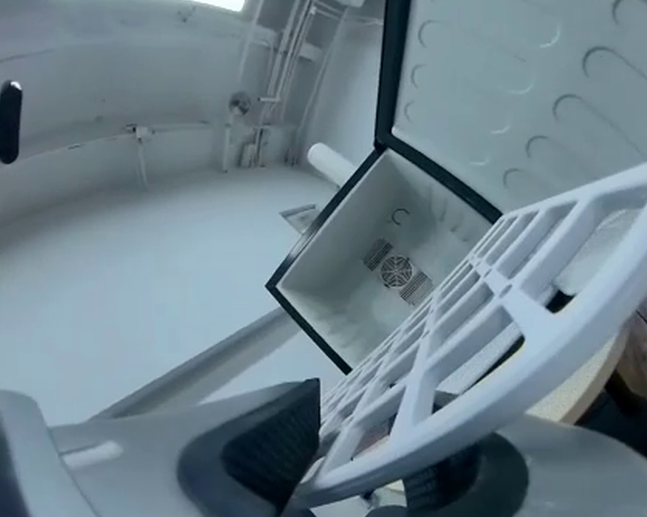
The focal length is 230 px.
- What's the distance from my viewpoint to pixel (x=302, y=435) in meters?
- around 0.08 m
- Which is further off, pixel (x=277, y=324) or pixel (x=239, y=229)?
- pixel (x=239, y=229)
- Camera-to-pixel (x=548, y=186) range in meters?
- around 0.20 m
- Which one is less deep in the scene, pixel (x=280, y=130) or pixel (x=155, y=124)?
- pixel (x=155, y=124)
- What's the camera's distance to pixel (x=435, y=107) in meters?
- around 0.27 m
